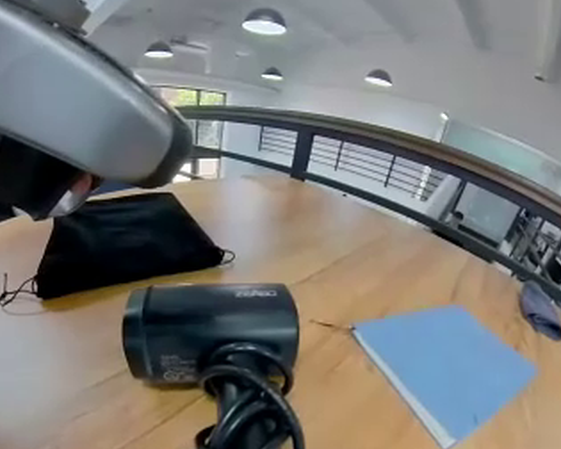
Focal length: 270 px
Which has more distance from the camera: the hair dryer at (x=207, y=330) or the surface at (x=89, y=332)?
The surface at (x=89, y=332).
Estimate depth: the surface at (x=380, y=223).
673 millimetres.
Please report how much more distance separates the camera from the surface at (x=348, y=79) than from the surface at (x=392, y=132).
4996 millimetres.
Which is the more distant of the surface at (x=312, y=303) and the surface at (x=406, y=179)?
The surface at (x=406, y=179).
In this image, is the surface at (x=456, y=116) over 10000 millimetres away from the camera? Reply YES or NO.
NO.
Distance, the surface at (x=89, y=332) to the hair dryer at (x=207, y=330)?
145 millimetres.
